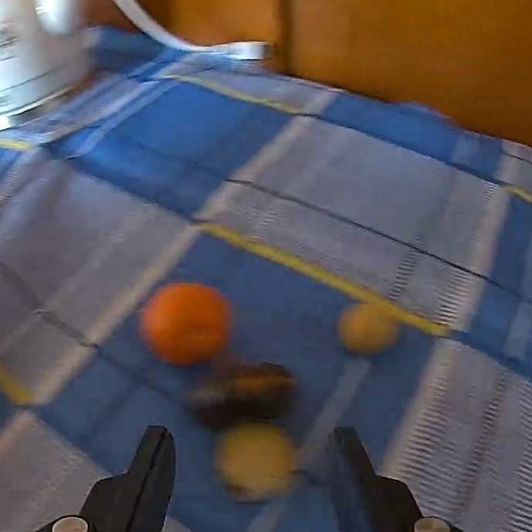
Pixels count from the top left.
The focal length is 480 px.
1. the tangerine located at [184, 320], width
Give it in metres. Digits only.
0.045
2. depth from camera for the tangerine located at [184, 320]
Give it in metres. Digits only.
0.226
